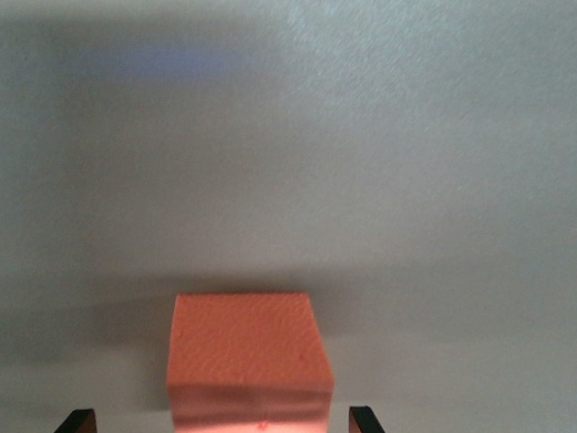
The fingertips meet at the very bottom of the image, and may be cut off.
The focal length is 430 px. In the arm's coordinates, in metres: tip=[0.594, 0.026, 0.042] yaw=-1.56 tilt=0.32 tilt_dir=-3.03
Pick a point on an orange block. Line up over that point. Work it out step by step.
Orange block: pixel (247, 398)
Spot straight below the gripper: (223, 415)
Gap right in the picture: about 0.009 m
Gap up in the picture: about 0.019 m
Picture right, in the arm's axes = (cos(yaw), sin(yaw)) = (cos(-1.56), sin(-1.56)) = (0.011, -1.000)
Picture up, in the arm's axes = (-sin(yaw), cos(yaw)) = (1.000, 0.011)
Move = gap right * picture right + gap up * picture up = 0.009 * (0.011, -1.000) + 0.019 * (1.000, 0.011) = (0.019, -0.009) m
New position = tip + move = (0.594, 0.026) + (0.019, -0.009) = (0.613, 0.017) m
Distance to move = sqrt(0.019^2 + (-0.009)^2) = 0.021 m
Lined up already (within 0.02 m)? 0.021 >= 0.02, so no
